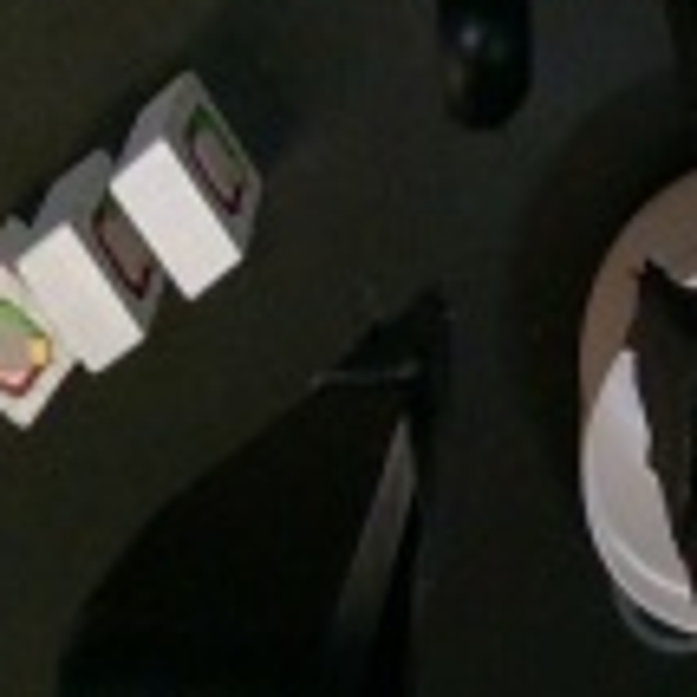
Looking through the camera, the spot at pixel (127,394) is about 0.38 m away.
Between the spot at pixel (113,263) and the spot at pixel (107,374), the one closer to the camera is the spot at pixel (113,263).
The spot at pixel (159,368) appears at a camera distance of 0.38 m.
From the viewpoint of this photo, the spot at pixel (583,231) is 0.34 m away.
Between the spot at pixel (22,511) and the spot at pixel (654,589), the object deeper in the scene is the spot at pixel (22,511).
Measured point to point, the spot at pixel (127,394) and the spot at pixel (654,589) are 0.19 m apart.
